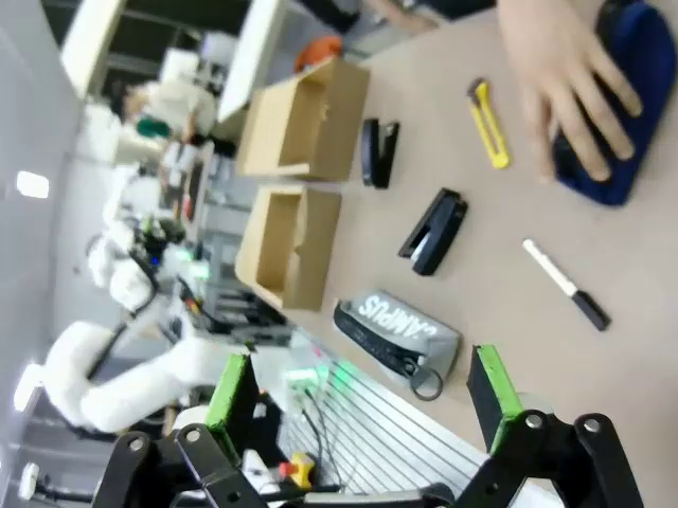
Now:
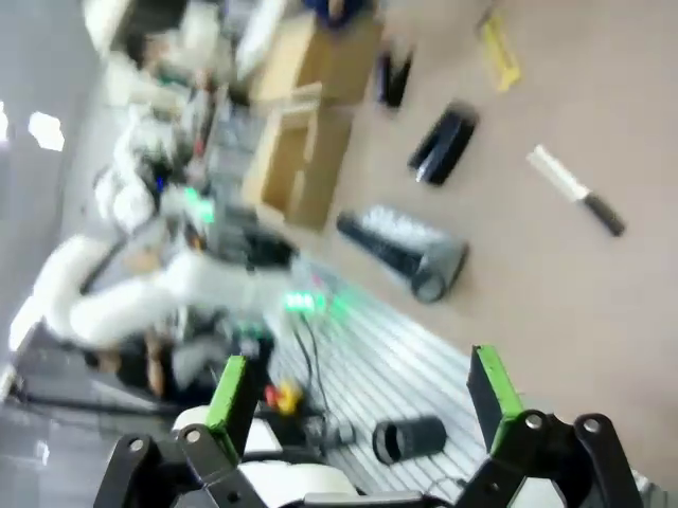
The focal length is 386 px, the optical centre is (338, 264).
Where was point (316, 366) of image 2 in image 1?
[324, 438]
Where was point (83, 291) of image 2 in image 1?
[89, 378]
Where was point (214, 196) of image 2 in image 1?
[207, 257]
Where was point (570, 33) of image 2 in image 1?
[558, 111]
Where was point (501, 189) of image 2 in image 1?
[495, 281]
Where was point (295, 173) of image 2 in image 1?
[287, 249]
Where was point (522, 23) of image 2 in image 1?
[508, 100]
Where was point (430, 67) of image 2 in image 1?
[416, 145]
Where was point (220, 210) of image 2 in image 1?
[215, 271]
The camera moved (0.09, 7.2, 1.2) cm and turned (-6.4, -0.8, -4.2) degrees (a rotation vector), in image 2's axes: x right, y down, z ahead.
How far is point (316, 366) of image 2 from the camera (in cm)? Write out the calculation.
Match in image 1: (324, 438)
Lens distortion: too large to triangulate
Estimated depth ≈ 98.3 cm
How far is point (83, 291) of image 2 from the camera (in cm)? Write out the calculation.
Match in image 1: (89, 378)
Lens distortion: too large to triangulate
Estimated depth ≈ 79.3 cm
